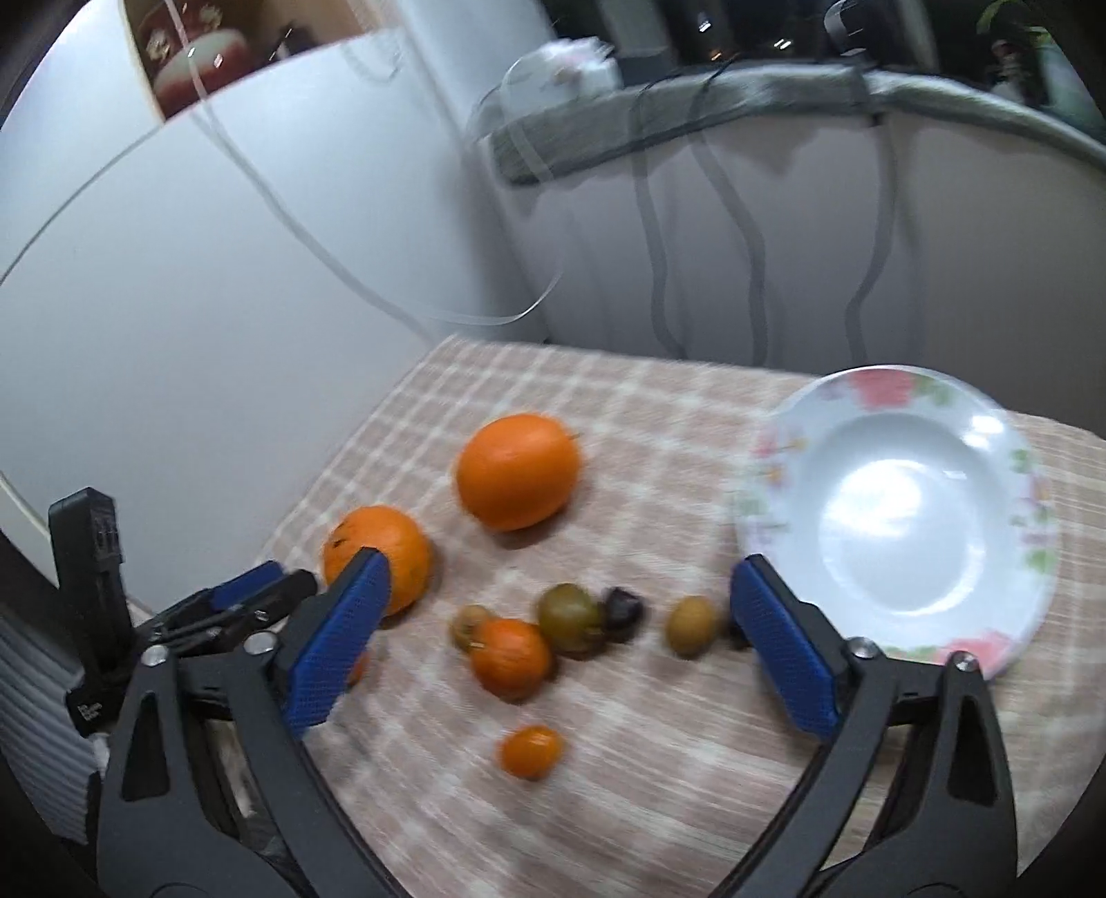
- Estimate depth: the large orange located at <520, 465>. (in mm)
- 222mm or so.
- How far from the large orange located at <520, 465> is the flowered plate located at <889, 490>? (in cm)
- About 19.9cm apart.
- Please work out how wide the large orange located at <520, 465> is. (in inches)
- It's about 2.8in across.
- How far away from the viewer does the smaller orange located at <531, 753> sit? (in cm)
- Approximately 14.3cm.
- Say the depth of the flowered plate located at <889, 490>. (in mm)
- Maybe 171mm.
